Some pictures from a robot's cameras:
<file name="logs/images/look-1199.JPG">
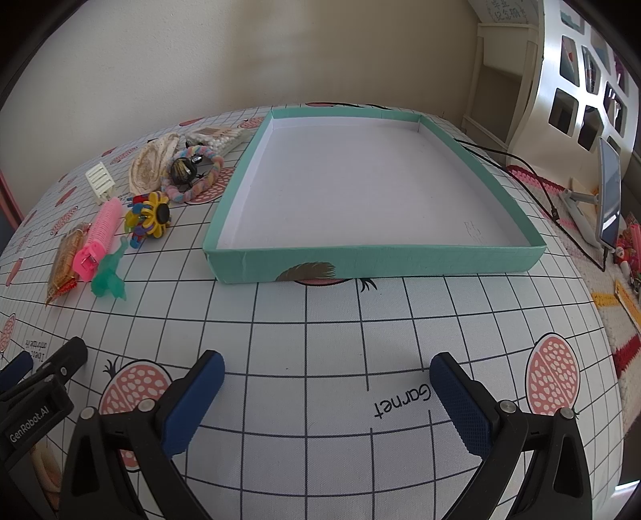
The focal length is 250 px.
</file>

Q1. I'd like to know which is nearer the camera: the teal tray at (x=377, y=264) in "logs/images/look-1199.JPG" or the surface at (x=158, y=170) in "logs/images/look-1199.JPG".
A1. teal tray at (x=377, y=264) in "logs/images/look-1199.JPG"

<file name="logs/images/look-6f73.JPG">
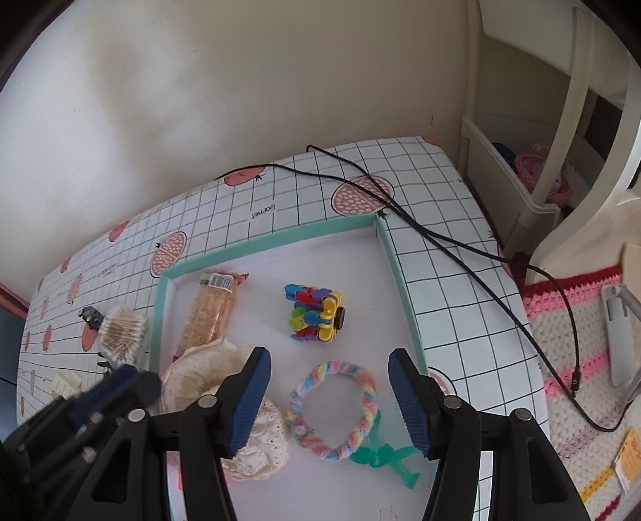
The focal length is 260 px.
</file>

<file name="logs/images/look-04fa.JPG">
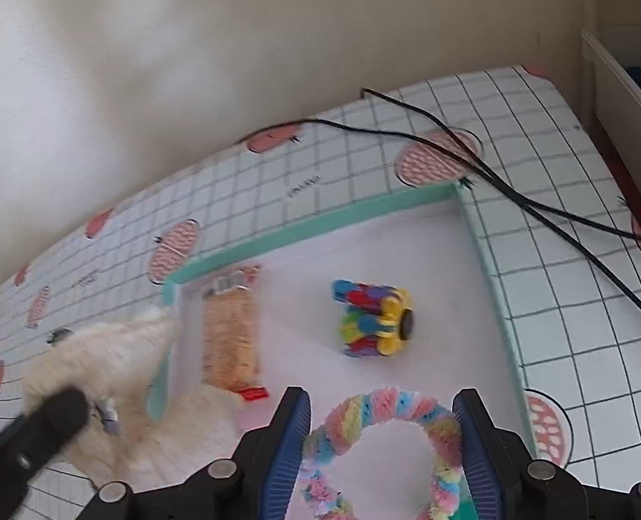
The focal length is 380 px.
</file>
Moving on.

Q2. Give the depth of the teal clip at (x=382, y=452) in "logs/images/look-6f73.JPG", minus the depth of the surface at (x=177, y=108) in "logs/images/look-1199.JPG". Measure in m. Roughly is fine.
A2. -0.30

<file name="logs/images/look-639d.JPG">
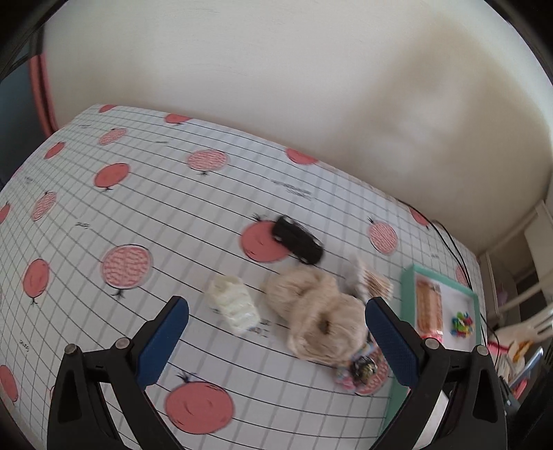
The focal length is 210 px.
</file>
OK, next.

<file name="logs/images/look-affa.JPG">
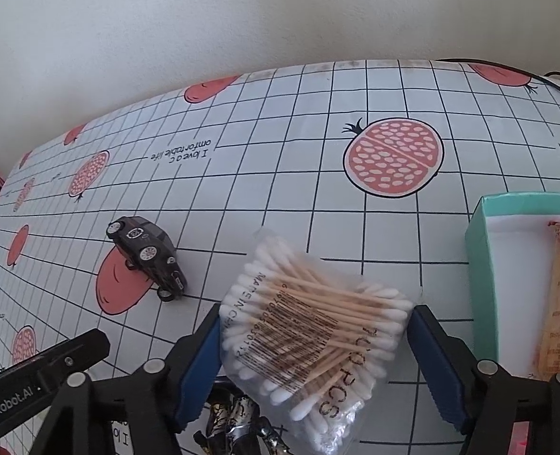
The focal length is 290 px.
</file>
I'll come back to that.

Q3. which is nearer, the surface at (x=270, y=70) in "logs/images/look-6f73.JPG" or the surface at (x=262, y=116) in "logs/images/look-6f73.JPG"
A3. surface at (x=270, y=70) in "logs/images/look-6f73.JPG"

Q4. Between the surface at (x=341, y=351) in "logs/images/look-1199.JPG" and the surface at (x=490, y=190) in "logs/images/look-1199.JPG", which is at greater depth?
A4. surface at (x=490, y=190) in "logs/images/look-1199.JPG"

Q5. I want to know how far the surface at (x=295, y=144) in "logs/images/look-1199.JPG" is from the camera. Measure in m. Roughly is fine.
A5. 0.26

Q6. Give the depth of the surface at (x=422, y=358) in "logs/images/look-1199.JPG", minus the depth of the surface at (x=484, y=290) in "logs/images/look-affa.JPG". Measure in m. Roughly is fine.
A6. 0.02

